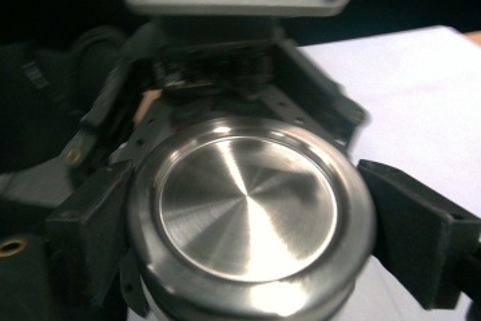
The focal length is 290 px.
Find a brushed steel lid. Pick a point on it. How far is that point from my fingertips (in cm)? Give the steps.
Where the fingertips would meet: pixel (241, 177), depth ≈ 11.2 cm
Brushed steel lid: pixel (251, 220), depth ≈ 7.6 cm
Forward = object depth − fingertip depth = 7.6 − 11.2 = -3.6 cm
Right of the fingertips ≈ 0.0 cm
Down from the fingertips ≈ 0.9 cm
Total distance = √(forward² + right² + down²) = √((-3.6)² + 0.0² + 0.9²) = 3.7 cm
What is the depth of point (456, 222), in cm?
6.3
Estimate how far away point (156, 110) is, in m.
0.127
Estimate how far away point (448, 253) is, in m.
0.064
